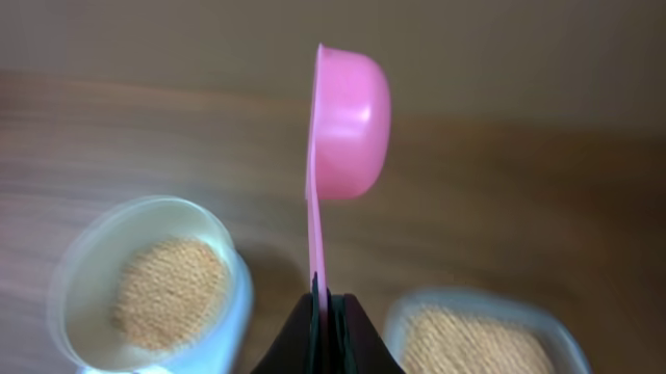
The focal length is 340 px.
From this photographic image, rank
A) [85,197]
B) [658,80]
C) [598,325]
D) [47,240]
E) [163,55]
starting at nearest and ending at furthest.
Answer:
[598,325] < [658,80] < [47,240] < [85,197] < [163,55]

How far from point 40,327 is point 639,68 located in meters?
0.776

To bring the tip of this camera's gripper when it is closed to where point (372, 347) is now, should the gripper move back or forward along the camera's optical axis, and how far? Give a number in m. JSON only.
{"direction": "back", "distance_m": 0.032}

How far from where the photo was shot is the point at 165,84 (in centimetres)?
59.5

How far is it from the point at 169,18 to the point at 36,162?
32.3 cm

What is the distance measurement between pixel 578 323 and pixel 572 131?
26.9 centimetres

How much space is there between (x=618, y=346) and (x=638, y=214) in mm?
167

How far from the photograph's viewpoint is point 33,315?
1.349 feet

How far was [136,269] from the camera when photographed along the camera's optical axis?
1.213ft

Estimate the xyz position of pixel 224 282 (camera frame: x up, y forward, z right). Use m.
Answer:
(-0.104, 0.368, -0.115)

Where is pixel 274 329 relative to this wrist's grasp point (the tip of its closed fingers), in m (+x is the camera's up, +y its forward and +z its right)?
(-0.126, 0.283, -0.062)

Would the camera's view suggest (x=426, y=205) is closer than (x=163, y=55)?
Yes

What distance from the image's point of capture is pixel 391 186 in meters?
0.458

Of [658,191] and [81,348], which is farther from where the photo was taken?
[658,191]

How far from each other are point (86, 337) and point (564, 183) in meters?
0.568

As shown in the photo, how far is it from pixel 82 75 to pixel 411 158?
617mm

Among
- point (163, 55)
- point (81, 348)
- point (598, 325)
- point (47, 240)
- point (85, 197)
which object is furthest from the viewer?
point (163, 55)

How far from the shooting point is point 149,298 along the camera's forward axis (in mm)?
356

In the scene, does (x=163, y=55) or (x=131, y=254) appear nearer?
(x=131, y=254)

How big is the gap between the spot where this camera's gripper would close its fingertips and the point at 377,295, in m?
0.311

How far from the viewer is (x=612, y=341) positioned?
34.4cm

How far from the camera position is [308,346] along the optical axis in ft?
0.210

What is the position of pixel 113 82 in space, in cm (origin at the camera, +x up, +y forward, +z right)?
(19.3, 62.0, -40.0)

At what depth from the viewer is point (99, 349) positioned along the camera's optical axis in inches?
12.24

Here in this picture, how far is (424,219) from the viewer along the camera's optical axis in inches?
16.90

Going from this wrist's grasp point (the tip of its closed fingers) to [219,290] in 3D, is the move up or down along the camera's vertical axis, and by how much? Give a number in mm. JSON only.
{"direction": "down", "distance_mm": 77}

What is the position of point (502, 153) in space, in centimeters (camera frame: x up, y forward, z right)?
(4.7, 46.8, 24.1)
